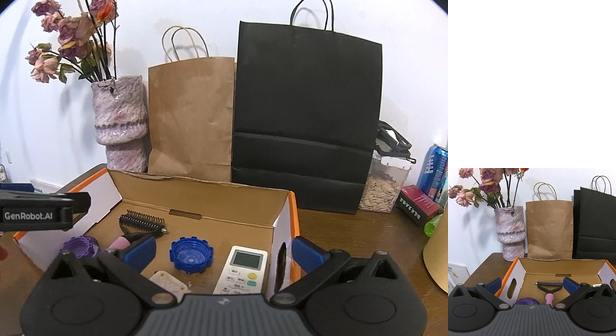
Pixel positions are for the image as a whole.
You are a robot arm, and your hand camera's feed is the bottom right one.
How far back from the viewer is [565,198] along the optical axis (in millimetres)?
379

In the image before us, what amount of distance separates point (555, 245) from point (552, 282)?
0.559ft

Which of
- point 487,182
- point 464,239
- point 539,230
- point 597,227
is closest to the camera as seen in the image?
point 487,182

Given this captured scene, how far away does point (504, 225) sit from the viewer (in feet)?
1.149

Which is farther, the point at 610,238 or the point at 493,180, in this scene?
the point at 610,238

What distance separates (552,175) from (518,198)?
0.659 ft

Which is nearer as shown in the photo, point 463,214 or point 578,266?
point 578,266

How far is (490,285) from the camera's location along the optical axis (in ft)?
0.341

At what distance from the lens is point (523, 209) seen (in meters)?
0.428

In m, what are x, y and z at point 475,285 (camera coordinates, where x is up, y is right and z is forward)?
(-0.118, -0.206, 0.291)

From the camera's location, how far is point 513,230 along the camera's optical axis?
361 mm

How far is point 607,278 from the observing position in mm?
245

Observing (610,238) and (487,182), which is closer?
(487,182)

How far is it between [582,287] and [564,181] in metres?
0.459

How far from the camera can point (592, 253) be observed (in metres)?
0.355

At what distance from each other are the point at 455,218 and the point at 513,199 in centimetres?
46.7

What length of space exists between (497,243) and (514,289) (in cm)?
35.7

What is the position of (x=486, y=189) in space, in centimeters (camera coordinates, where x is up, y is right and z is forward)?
(20.1, -14.6, 23.4)

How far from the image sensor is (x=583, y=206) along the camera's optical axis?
0.962ft

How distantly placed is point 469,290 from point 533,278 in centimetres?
26.0

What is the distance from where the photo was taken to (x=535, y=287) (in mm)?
284

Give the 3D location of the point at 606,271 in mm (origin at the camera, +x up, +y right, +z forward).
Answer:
(-67, 261, 257)

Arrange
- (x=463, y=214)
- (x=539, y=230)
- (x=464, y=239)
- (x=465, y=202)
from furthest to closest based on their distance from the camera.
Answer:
(x=464, y=239) → (x=463, y=214) → (x=539, y=230) → (x=465, y=202)
